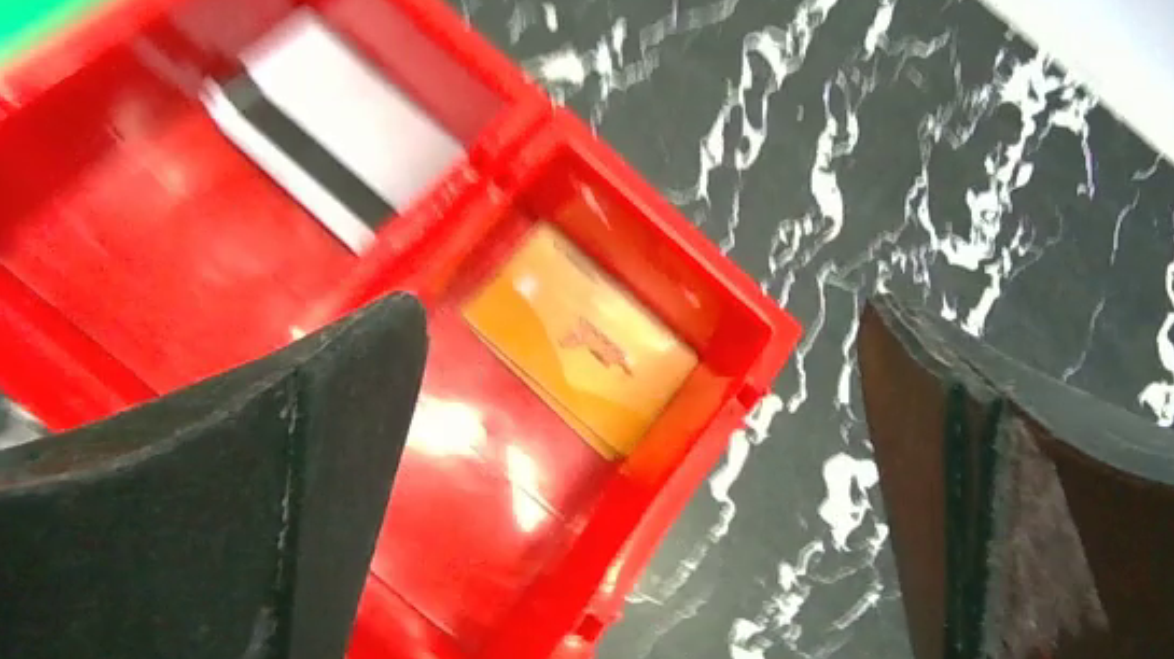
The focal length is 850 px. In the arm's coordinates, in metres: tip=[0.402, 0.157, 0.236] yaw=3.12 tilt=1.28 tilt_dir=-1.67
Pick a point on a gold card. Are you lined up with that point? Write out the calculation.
Gold card: pixel (606, 365)
Spot straight below the gripper: (523, 450)
Error right in the picture ≈ 0.030 m
Error up in the picture ≈ 0.034 m
Picture right, in the arm's axes = (cos(yaw), sin(yaw)) = (cos(3.12), sin(3.12)) = (-1.000, 0.022)
Picture up, in the arm's axes = (-sin(yaw), cos(yaw)) = (-0.022, -1.000)
Move = error right × picture right + error up × picture up = 0.030 × (-1.000, 0.022) + 0.034 × (-0.022, -1.000) = (-0.031, -0.033) m
Goal = tip + move = (0.402, 0.157) + (-0.031, -0.033) = (0.371, 0.124) m
Length of the move = √((-0.031)² + (-0.033)²) = 0.045 m
Lined up (within 0.02 m)? 0.045 ≥ 0.02, so no
